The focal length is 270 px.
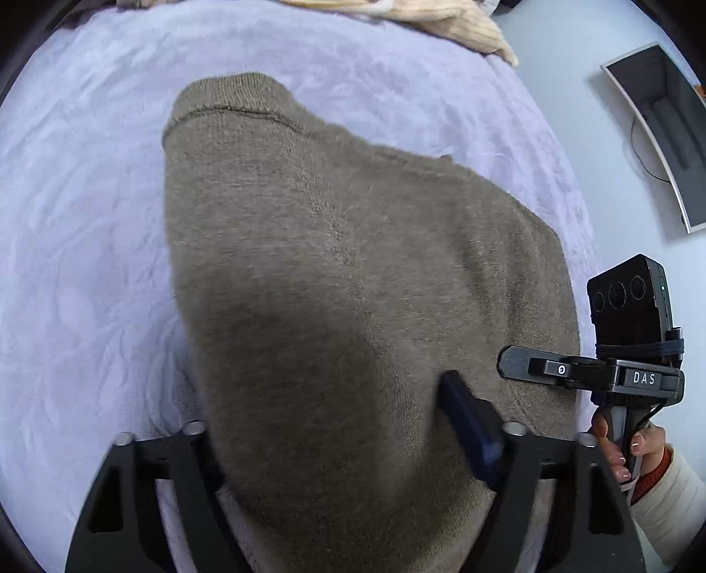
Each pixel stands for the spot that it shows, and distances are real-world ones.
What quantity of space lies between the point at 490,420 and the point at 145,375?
12.0cm

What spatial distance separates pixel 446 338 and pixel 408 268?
3.4 cm

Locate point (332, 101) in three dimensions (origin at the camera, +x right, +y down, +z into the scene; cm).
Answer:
(-1.3, -11.4, 12.7)

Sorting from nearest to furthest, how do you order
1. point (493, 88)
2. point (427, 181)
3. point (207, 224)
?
point (207, 224), point (427, 181), point (493, 88)

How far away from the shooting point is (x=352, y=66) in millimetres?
137

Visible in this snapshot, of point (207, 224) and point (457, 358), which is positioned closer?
point (207, 224)

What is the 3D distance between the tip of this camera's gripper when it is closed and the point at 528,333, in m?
0.107

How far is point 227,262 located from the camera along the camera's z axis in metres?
0.071

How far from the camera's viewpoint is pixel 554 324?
0.508 feet

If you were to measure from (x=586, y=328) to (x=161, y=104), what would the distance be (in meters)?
0.395

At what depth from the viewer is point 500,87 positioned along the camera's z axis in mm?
254

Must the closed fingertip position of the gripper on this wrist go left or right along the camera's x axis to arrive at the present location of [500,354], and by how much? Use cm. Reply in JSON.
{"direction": "right", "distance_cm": 7.8}

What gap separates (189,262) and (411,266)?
85mm

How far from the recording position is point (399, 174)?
5.14 inches

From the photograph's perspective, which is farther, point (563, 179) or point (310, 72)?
point (563, 179)

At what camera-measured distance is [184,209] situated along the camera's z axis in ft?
0.234

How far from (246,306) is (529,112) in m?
0.454

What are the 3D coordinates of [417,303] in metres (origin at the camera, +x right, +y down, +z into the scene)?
(0.025, 0.002, 0.108)

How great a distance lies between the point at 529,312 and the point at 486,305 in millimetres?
42

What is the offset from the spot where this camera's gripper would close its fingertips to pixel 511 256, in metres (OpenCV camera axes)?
(0.095, -0.061, 0.013)

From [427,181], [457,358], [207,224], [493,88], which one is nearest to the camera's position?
[207,224]

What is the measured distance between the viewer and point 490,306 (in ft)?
0.423

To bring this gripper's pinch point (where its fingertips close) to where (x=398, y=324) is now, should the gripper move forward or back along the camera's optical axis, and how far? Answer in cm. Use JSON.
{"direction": "back", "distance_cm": 3.0}

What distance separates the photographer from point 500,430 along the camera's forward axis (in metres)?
0.065

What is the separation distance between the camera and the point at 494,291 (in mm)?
131

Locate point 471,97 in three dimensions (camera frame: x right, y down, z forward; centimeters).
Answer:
(12.0, -20.8, 20.3)
